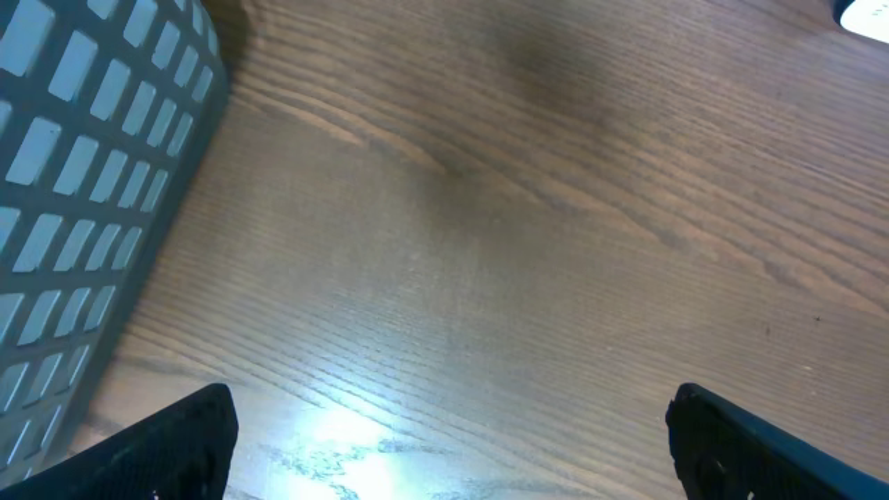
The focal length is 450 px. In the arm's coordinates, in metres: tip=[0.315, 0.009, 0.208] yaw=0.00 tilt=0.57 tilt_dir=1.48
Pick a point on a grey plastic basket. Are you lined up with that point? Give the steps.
Grey plastic basket: at (115, 88)
Where the gripper would land: (426, 333)
Error right in the picture ≈ -0.143 m
Error up in the picture ≈ 0.115 m
Picture right, in the arm's axes = (cos(yaw), sin(yaw)) = (cos(0.00), sin(0.00)) = (1.000, 0.000)
Picture up, in the arm's axes = (-sin(yaw), cos(yaw)) = (0.000, 1.000)
Move = error right × picture right + error up × picture up = -0.143 × (1.000, 0.000) + 0.115 × (0.000, 1.000) = (-0.143, 0.115) m
Goal = tip + move = (0.315, 0.009) + (-0.143, 0.115) = (0.172, 0.124) m
Distance to move = √((-0.143)² + 0.115²) = 0.184 m
Lined up (within 0.02 m)? 0.184 ≥ 0.02, so no
